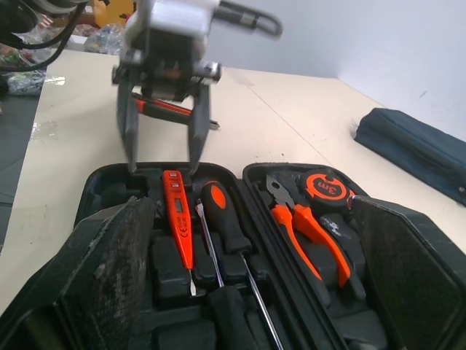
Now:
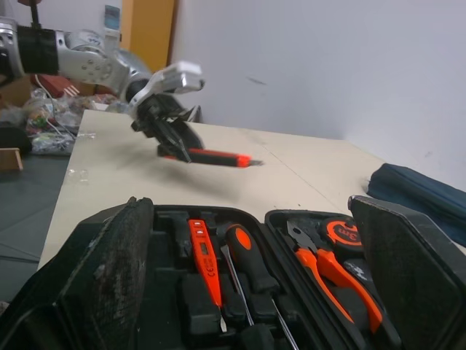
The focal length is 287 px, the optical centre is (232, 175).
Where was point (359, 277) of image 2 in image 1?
[333, 233]
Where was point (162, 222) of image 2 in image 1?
[135, 180]
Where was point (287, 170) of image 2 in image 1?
[273, 115]
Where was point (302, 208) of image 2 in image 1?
[284, 159]
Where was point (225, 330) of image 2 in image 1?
[194, 294]
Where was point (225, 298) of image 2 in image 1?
[196, 261]
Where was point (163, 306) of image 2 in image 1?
hidden
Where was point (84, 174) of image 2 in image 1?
[52, 127]
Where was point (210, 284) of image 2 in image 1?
[182, 246]
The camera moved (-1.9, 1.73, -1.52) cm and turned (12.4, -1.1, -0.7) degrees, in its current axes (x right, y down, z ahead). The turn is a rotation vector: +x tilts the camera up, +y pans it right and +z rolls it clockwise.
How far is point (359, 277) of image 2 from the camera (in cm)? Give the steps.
Same point in image 1: (333, 233)
Lens distortion: small
With the camera's turn undone = (333, 233) rotated by (-12.4, 1.1, 0.7) degrees = (346, 304)
Parallax in y = 304 - 277 = 27 px
Pixels from centre = 304 - 175 = 129 px
Depth = (focal length · move down - pixels from centre · move ahead) / parallax = (287 · 1.73 - 129 · (-1.52)) / 27 = (496.51 - (-196.08)) / 27 = 692.59 / 27 = 25.7 cm
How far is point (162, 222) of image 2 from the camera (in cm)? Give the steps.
Same point in image 1: (135, 180)
Lens distortion: small
With the camera's turn undone = (135, 180) rotated by (-12.4, 1.1, 0.7) degrees = (138, 242)
Parallax in x = 138 - 162 = -24 px
Pixels from centre = 138 - 232 = -94 px
Depth = (focal length · move right - pixels from centre · move ahead) / parallax = (287 · (-1.9) - (-94) · (-1.52)) / (-24) = (-545.3 - 142.88) / (-24) = -688.18 / (-24) = 28.7 cm
